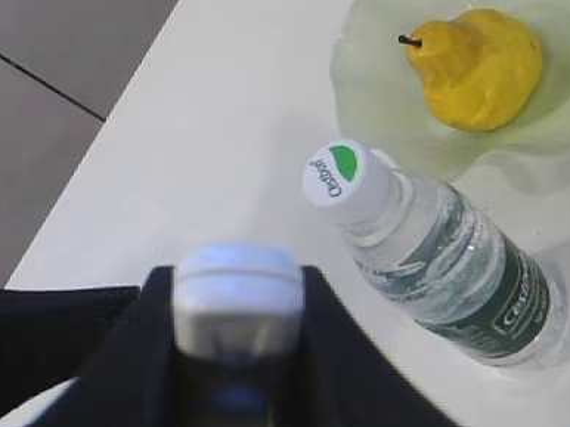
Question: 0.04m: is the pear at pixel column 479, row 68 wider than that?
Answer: yep

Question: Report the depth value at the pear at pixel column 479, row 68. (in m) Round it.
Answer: 0.42m

